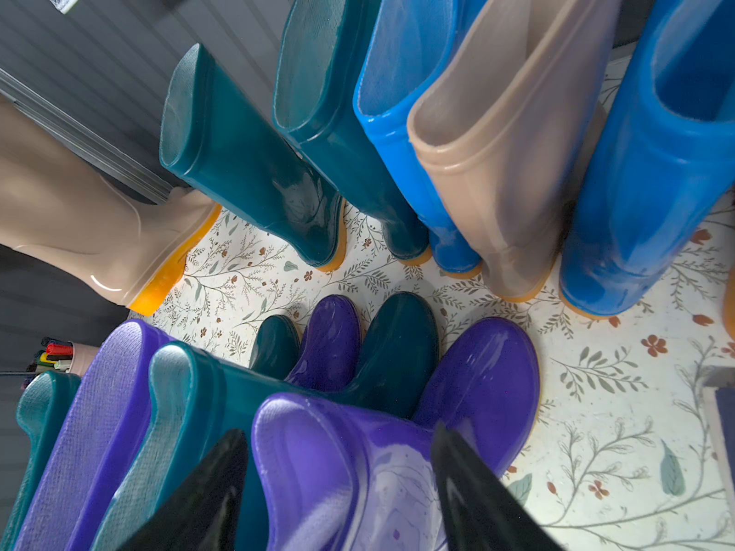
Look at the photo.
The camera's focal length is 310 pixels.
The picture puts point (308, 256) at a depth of 42.2cm.
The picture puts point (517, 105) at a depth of 12.5cm.
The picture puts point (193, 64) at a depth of 27.3cm.
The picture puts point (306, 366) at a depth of 34.6cm.
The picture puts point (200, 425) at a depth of 12.8cm.
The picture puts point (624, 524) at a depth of 26.2cm.
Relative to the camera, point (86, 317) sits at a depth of 64.1cm.
